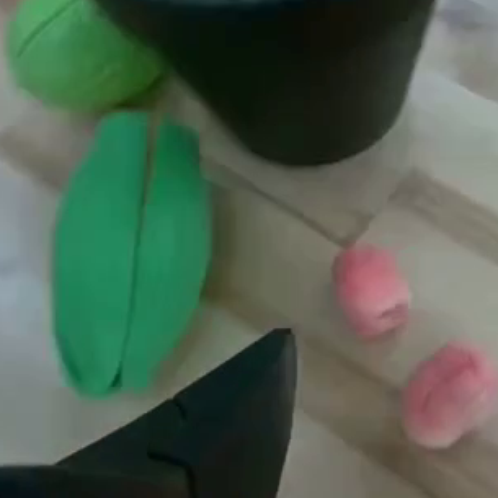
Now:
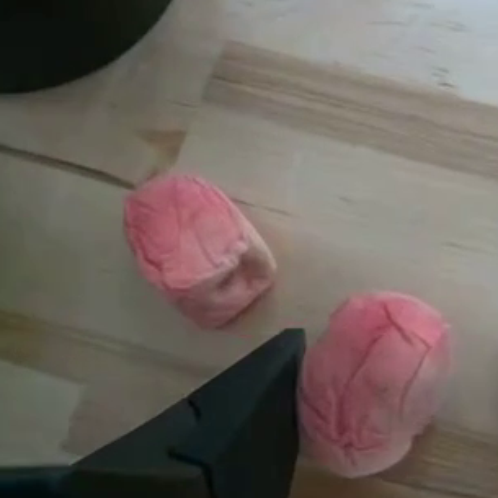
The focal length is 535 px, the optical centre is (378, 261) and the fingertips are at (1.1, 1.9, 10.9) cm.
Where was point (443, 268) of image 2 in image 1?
out of view
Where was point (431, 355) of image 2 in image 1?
[492, 388]
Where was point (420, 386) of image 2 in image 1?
[481, 403]
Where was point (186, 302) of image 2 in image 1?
[356, 322]
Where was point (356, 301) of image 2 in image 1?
[452, 346]
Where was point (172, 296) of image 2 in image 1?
[349, 316]
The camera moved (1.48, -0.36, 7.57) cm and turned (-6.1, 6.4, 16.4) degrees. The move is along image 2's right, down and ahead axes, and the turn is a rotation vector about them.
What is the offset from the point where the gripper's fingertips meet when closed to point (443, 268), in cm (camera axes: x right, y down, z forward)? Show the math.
Match in image 1: out of view, so can't triangulate
Estimated depth: about 12.2 cm
Right of the camera = (x - centre x) * depth / focal length = (443 - 378) * 12.2 / 535 = 1.5 cm
Down from the camera = (y - centre y) * depth / focal length = (268 - 261) * 12.2 / 535 = 0.2 cm
From the fingertips = (right, down, depth) - fingertips = (1.5, 0.2, 12.2) - (1.1, 1.9, 10.9) = (0.4, -1.7, 1.3) cm
Between the fingers? no
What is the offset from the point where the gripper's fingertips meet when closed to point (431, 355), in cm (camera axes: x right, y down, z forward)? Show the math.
Match in image 1: (492, 388)
Lens distortion: small
With the camera's turn undone = (492, 388) rotated by (6.1, -6.4, -16.4) degrees = (452, 300)
Disparity in y = 300 - 355 = -55 px
Pixels from centre = 300 - 261 = 39 px
Depth = (focal length * move down - pixels from centre * move ahead) / disparity = (535 * (-0.36) - 39 * 7.57) / (-55) = (-192.6 - 295.23) / (-55) = -487.83 / (-55) = 8.9 cm
Right of the camera = (x - centre x) * depth / focal length = (431 - 378) * 8.9 / 535 = 0.9 cm
Down from the camera = (y - centre y) * depth / focal length = (355 - 261) * 8.9 / 535 = 1.6 cm
From the fingertips = (right, down, depth) - fingertips = (0.9, 1.6, 8.9) - (1.1, 1.9, 10.9) = (-0.2, -0.3, -2.0) cm
Between the fingers? yes
